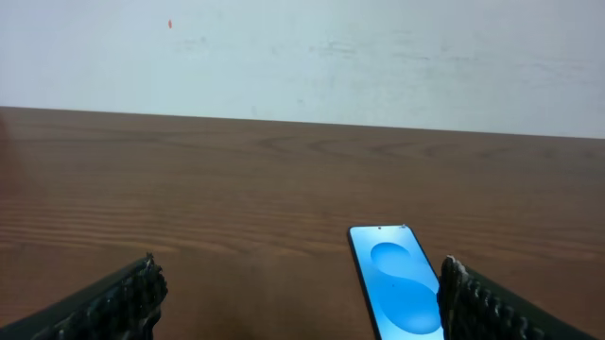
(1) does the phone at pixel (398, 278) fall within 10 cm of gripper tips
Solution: no
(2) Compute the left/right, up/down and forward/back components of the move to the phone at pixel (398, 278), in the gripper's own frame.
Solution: 9.1 cm to the right, 15.2 cm down and 15.0 cm forward
